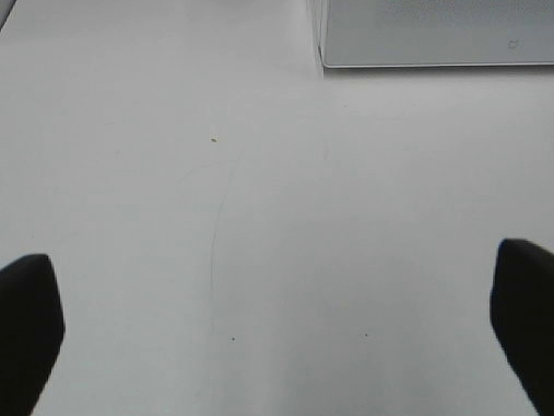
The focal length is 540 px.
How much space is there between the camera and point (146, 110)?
1.654 feet

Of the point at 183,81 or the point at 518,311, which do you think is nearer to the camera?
the point at 518,311

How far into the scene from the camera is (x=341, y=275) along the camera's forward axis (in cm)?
39.9

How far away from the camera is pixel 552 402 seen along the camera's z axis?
4.11 inches

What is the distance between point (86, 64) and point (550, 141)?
0.45 metres

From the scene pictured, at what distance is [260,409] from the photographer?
347mm

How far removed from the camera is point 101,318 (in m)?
0.39

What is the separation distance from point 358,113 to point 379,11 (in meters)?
0.09

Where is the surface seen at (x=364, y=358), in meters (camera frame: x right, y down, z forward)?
(0.057, 0.097, 0.364)

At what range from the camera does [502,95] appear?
1.648ft

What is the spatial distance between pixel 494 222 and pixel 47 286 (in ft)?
1.23

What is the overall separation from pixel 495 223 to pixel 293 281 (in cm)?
16.4

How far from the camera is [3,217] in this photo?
0.44 metres

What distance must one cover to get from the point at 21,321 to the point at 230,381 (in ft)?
0.88

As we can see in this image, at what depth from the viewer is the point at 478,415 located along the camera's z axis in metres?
0.34

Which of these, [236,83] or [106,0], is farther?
[106,0]

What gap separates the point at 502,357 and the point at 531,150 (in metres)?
0.19

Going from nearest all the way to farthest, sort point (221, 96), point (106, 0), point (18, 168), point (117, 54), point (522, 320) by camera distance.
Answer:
point (522, 320) < point (18, 168) < point (221, 96) < point (117, 54) < point (106, 0)

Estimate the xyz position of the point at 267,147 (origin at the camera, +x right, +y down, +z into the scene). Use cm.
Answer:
(-0.9, -5.4, 47.4)

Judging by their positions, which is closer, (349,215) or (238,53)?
(349,215)

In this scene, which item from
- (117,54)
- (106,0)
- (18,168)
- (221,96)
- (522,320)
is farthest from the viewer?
(106,0)

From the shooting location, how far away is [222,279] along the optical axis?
0.40m

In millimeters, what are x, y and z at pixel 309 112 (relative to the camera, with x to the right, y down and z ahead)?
(31, -89, 498)
